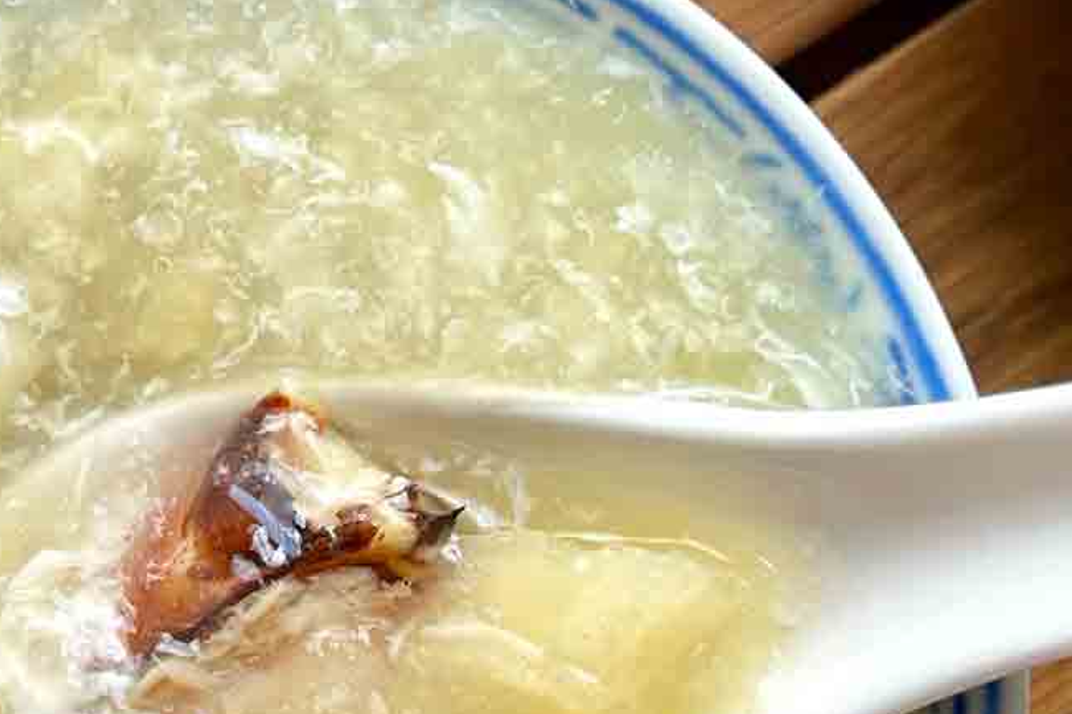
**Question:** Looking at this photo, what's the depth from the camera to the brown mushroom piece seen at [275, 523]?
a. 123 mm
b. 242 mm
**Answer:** b. 242 mm

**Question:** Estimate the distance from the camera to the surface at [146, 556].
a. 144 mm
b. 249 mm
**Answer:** b. 249 mm

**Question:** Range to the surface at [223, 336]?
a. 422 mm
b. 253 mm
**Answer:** b. 253 mm

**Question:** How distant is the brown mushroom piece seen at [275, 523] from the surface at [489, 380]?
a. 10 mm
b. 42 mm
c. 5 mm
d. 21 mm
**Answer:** d. 21 mm

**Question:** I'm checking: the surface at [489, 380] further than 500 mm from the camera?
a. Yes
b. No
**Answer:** b. No

